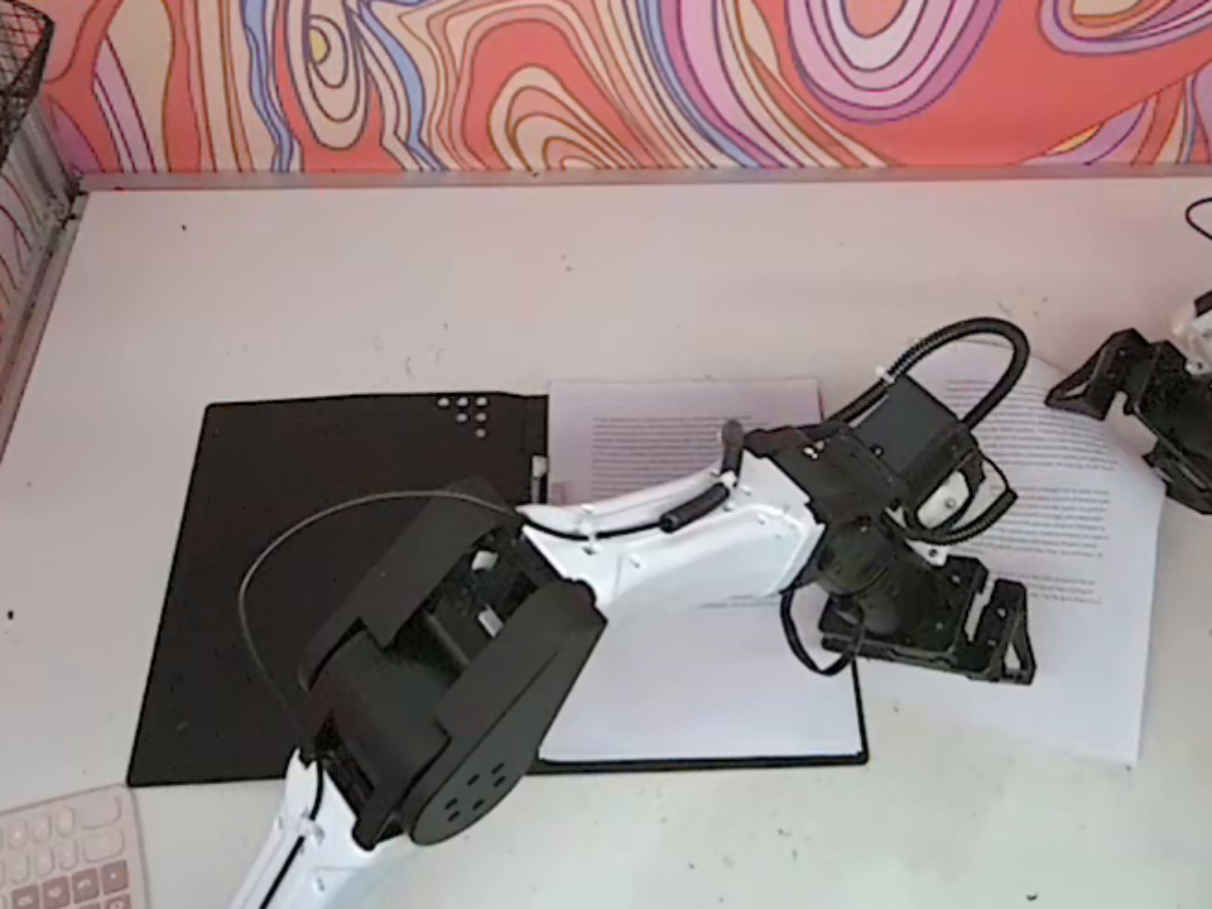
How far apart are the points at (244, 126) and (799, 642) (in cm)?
73.0
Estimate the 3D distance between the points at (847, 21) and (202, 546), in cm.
67.8
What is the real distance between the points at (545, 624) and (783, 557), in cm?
18.3
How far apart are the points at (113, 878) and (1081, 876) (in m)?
0.606
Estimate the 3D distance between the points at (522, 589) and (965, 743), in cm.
45.5
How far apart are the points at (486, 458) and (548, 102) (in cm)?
35.3
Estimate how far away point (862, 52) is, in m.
1.184
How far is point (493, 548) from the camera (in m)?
0.590
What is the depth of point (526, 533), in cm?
57.6
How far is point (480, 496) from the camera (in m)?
0.574
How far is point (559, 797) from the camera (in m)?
0.879
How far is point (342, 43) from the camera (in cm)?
116.3
